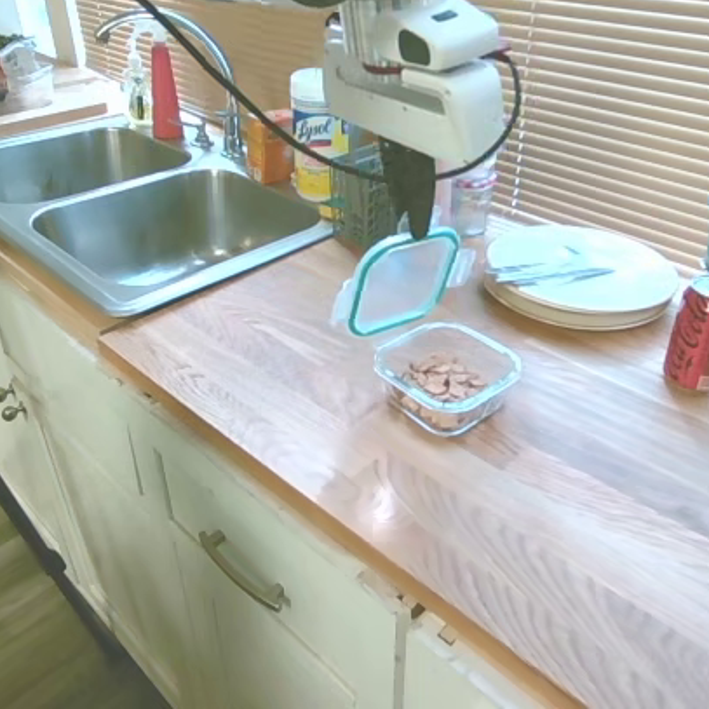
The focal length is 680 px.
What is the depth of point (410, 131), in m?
0.562
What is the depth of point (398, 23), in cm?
49.1
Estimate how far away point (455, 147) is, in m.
0.524
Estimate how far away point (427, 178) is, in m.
0.609
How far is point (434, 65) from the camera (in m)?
0.482
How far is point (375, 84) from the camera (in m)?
0.578
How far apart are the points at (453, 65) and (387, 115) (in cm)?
10.4
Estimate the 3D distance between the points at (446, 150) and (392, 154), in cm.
8.8
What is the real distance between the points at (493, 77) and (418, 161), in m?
0.110
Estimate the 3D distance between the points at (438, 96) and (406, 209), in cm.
13.7
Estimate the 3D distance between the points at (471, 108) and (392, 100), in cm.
9.2
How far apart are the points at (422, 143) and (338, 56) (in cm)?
11.9
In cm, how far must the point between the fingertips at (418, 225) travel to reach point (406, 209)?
2.5
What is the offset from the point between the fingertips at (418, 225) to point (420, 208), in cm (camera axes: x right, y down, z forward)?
0.0, -1.4, -2.5
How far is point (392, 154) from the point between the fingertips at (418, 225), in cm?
7.7
